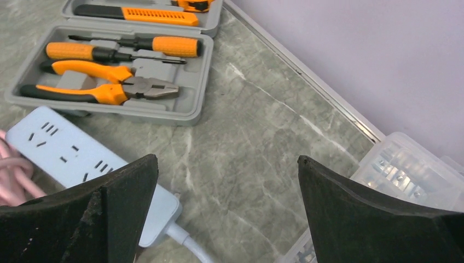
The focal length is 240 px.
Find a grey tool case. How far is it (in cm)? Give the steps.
Position in the image: (176, 112)
Opposite edges: (35, 45), (209, 64)
Apparent size = sqrt((209 - 35)^2 + (64 - 45)^2) = 175 px
Actual size: about 19.9 cm
Distance from the camera = focal length * actual size / apparent size = 240 * 19.9 / 175 = 27.3 cm
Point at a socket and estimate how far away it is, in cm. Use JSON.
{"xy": [52, 142], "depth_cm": 21.2}
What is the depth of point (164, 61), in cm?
27.6
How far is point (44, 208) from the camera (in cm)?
6.5
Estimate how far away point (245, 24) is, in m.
0.336
